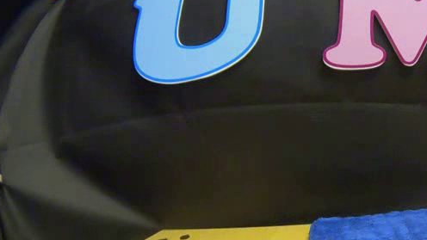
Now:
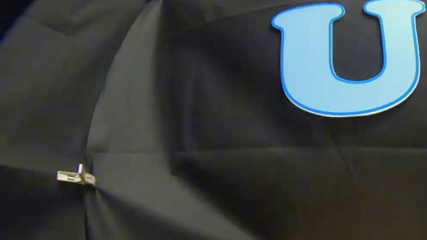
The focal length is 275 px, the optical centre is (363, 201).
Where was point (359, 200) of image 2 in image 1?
[209, 165]
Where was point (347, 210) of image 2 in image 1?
[200, 176]
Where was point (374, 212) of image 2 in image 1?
[225, 176]
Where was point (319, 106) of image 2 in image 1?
[163, 74]
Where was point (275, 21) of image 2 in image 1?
[137, 1]
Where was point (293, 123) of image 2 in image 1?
[147, 95]
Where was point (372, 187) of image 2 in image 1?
[219, 151]
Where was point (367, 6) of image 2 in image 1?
out of view
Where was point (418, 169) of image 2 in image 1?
[262, 127]
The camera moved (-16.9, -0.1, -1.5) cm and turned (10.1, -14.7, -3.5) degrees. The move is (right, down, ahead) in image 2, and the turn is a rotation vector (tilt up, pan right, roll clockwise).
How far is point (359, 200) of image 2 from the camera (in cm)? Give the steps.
In image 1: (209, 165)
Lens distortion: too large to triangulate
Depth by eye ≈ 59.7 cm
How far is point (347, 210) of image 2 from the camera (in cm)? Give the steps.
In image 1: (200, 176)
Lens distortion: too large to triangulate
Depth by eye ≈ 60.6 cm
